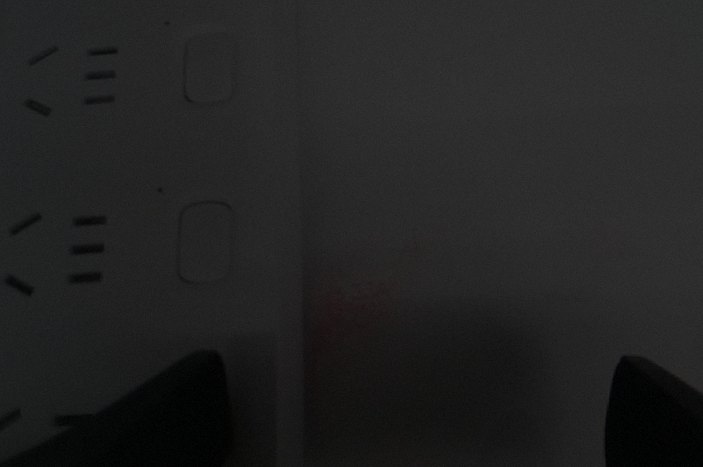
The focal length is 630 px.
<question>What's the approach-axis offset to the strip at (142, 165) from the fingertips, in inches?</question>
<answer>around 1.5 inches</answer>
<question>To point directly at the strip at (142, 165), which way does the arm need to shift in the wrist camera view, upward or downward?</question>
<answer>up</answer>
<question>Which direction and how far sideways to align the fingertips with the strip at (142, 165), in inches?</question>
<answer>left by 2.4 inches</answer>
